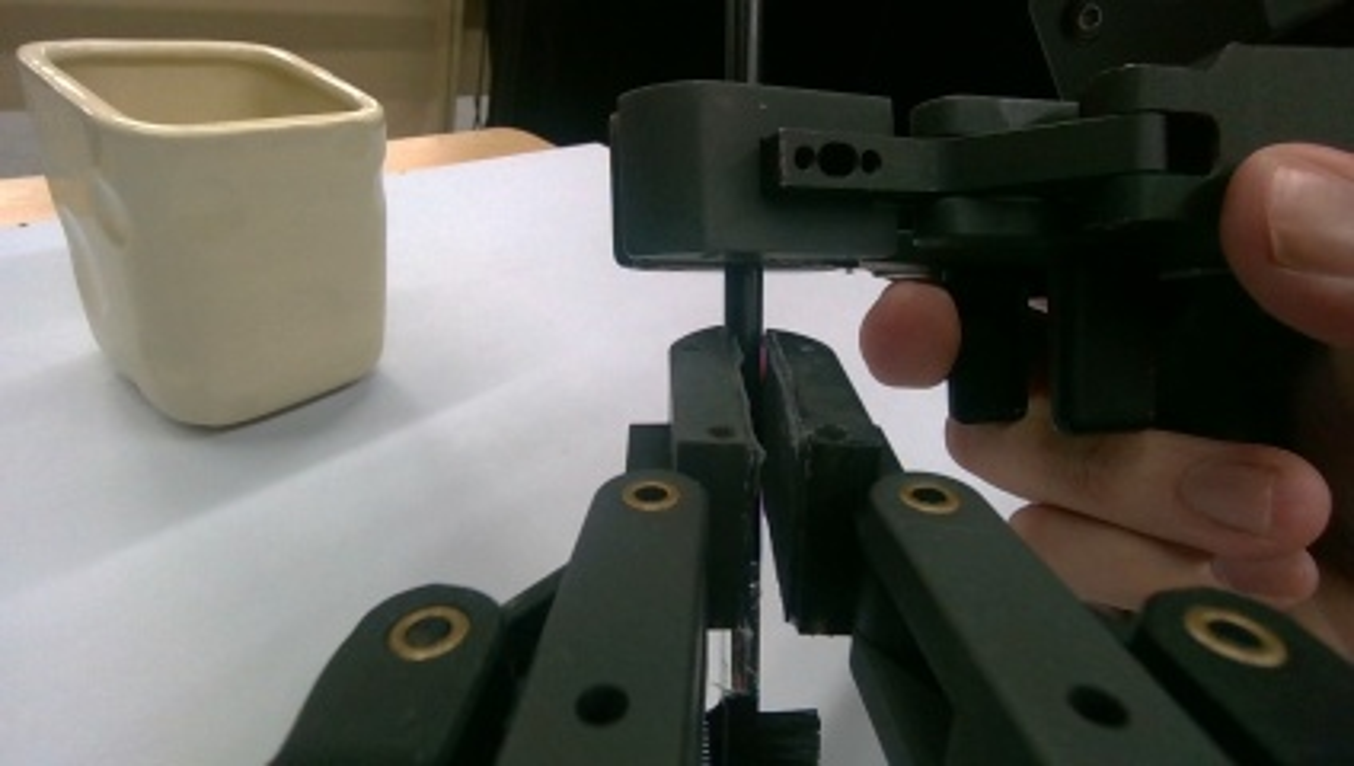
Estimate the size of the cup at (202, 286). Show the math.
True span ~ 13.3 cm
Endpoints: (202, 43), (202, 422)
Apparent span = 422 - 43 = 379 px
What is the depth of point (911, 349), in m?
0.122
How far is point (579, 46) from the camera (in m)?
1.298
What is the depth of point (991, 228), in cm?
9.9
